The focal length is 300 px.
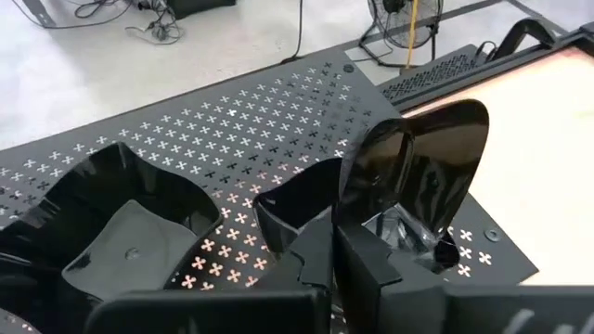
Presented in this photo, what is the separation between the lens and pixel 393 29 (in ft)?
5.597

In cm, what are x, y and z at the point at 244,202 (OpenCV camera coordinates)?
(-3.5, 2.1, 19.3)

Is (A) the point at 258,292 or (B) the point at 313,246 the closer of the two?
(A) the point at 258,292

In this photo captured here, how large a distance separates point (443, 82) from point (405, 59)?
149.5 cm

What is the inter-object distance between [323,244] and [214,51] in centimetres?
200.5

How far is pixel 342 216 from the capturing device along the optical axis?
0.101 m

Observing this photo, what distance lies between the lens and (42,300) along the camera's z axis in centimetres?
14.8

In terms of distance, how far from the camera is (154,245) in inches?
6.81

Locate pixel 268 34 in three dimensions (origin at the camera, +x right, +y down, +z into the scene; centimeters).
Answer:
(-20.0, -88.0, 195.0)

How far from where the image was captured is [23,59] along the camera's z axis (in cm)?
181.8

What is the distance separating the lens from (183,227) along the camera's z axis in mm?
180

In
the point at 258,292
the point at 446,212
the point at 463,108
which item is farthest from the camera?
the point at 446,212

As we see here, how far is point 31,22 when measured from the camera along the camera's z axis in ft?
6.644

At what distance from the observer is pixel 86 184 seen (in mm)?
171

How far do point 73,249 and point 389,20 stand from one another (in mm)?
1869

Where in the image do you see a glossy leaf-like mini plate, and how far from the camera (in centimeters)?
[419, 167], 12.8 centimeters

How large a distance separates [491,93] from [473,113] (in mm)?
431

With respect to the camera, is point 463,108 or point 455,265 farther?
point 455,265
